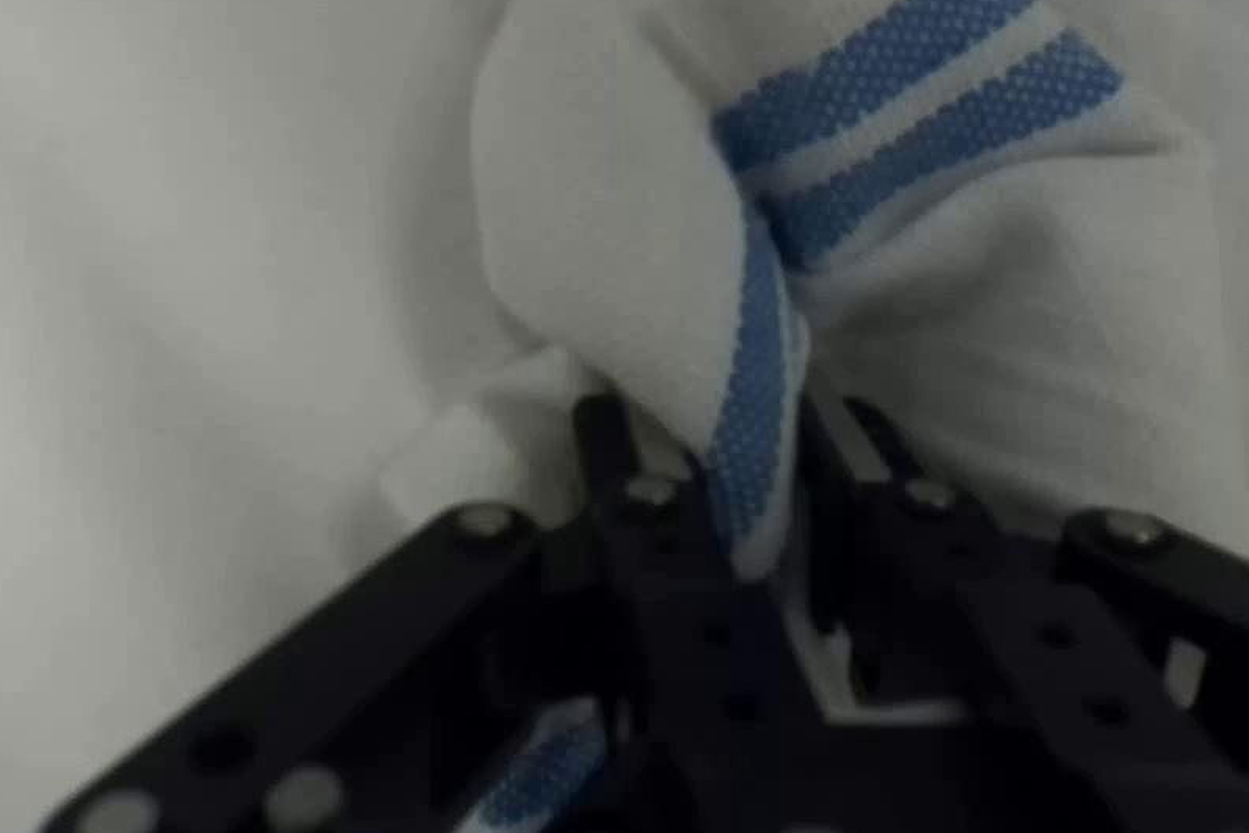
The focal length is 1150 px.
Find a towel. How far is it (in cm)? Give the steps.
Pixel: (841, 184)
Edge pixels: (473, 118), (1217, 253)
Apparent span = sqrt((1217 - 473)^2 + (253 - 118)^2) = 756 px
Actual span ≈ 10.5 cm
Distance = focal length * actual span / apparent span = 1150 * 10.5 / 756 = 16.0 cm
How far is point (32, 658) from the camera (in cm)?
18.1
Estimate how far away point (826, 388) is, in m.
0.165
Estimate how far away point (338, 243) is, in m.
0.170
